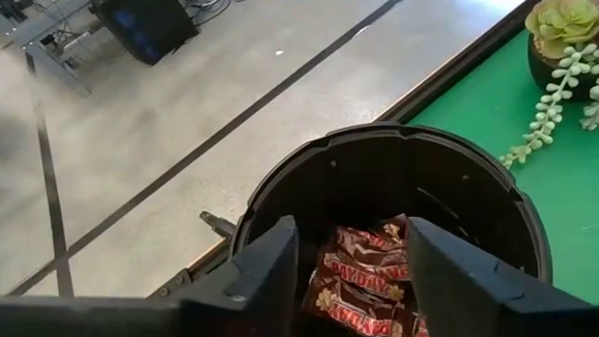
Is the surface at (467, 177) more in the foreground than the surface at (32, 197)?
(1) Yes (2) No
(1)
How much farther from the camera is the surface at (131, 80) than the surface at (414, 279)?
(1) 115.3cm (2) 1096.4cm (3) 244.3cm (4) 517.5cm
(3)
What distance separates the surface at (535, 20) from the camera?
(1) 31.4cm (2) 82.3cm (3) 133.1cm (4) 50.9cm
(1)
What distance is the surface at (513, 252) from the camera at?
(1) 12.3cm (2) 19.1cm
(2)
The surface at (414, 279) and the surface at (513, 252): distance?
(1) 8.1cm (2) 23.0cm (3) 13.6cm
(3)
Using depth, how far is the surface at (32, 197) from the surface at (218, 152)?
(1) 89.3cm (2) 132.3cm (3) 196.0cm
(2)
i need the depth for the surface at (218, 152)
(1) 125.0cm (2) 175.4cm
(2)
